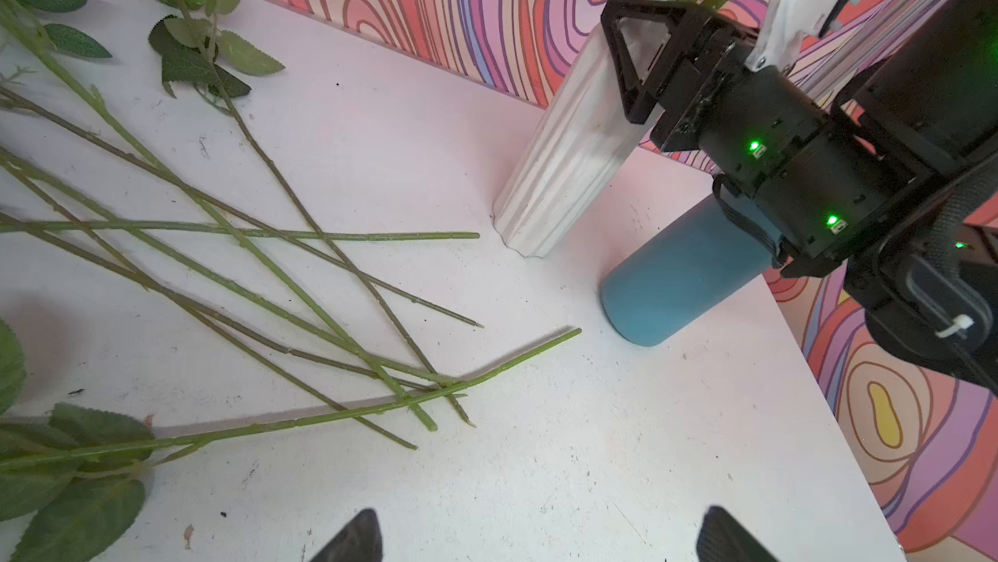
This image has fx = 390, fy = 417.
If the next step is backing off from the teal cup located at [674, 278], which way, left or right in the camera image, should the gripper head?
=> left
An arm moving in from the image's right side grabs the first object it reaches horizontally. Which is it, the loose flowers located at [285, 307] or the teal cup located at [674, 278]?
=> the teal cup
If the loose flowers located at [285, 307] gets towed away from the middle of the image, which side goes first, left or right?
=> left
